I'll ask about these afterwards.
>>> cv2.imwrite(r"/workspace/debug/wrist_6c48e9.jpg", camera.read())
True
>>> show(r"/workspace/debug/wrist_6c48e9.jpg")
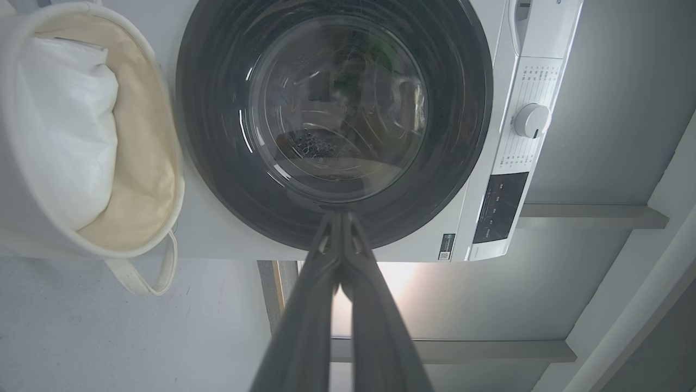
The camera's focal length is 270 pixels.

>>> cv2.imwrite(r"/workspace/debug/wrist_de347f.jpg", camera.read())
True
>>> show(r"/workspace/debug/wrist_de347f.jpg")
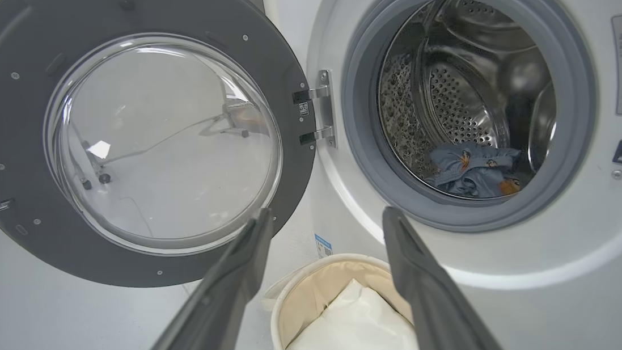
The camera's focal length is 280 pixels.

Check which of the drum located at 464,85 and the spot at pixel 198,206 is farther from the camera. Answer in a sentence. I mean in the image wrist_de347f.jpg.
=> Between the spot at pixel 198,206 and the drum located at 464,85, the one that lies farther from the camera is the drum located at 464,85.
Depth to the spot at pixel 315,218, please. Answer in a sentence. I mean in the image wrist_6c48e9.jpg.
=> The z-distance from the camera to the spot at pixel 315,218 is 49.4 cm.
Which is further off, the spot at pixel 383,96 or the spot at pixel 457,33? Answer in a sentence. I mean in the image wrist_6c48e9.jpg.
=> Of the spot at pixel 383,96 and the spot at pixel 457,33, the one farther from the camera is the spot at pixel 383,96.
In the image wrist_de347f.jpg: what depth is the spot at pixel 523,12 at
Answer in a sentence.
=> The spot at pixel 523,12 is at a depth of 24.5 cm.
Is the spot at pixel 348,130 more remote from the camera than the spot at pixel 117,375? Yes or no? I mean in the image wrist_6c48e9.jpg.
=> No.
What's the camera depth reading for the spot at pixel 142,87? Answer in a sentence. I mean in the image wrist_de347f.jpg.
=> The camera is separated from the spot at pixel 142,87 by 36.7 cm.
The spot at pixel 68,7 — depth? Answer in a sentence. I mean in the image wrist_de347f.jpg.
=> The image puts the spot at pixel 68,7 at a depth of 30.4 cm.
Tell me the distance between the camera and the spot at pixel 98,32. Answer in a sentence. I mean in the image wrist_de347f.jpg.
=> The camera is separated from the spot at pixel 98,32 by 32.5 cm.
